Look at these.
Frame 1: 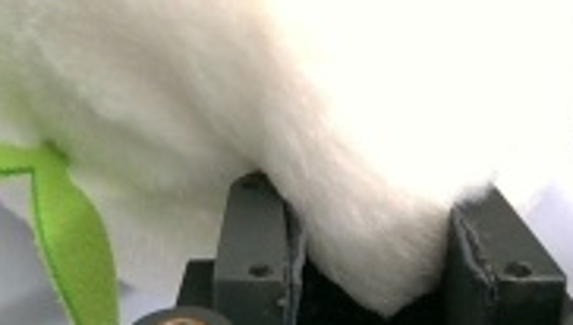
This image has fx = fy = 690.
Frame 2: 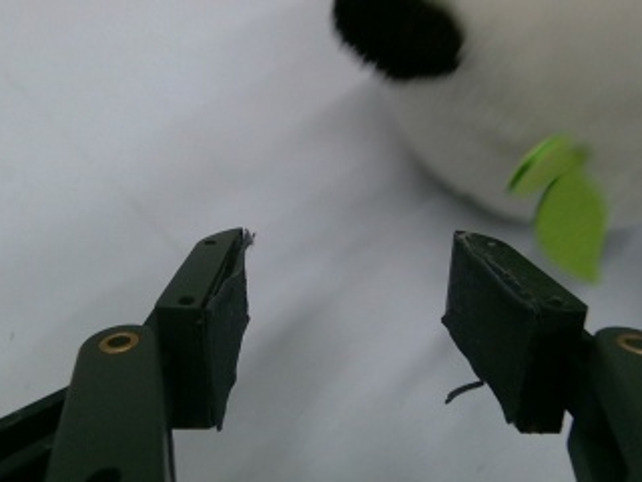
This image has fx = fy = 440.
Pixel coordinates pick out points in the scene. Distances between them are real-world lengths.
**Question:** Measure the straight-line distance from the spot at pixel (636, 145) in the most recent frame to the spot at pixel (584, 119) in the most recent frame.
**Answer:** 1.7 centimetres

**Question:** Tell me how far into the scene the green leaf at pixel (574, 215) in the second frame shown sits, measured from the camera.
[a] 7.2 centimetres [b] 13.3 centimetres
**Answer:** b

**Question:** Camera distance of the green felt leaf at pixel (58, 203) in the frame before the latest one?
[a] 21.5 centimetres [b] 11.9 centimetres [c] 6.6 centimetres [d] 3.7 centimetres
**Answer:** b

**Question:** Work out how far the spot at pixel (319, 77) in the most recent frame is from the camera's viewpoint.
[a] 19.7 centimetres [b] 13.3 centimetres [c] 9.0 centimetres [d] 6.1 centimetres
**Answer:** a

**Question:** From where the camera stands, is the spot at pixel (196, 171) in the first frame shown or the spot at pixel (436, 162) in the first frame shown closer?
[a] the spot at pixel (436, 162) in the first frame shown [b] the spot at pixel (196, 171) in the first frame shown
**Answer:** a

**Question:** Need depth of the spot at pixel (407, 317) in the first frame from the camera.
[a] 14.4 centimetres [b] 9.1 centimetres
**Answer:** b

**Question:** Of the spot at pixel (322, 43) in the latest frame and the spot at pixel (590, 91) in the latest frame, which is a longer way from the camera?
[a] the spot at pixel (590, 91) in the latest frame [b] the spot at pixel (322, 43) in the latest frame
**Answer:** b

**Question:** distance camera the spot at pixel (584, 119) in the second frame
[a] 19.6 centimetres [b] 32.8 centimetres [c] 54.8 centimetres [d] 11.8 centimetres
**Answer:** d

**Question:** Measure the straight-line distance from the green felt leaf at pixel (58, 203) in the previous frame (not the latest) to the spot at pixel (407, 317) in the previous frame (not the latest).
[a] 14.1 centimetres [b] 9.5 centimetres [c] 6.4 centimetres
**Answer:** c

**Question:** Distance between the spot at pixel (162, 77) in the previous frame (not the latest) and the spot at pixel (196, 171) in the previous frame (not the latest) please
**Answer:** 1.7 centimetres

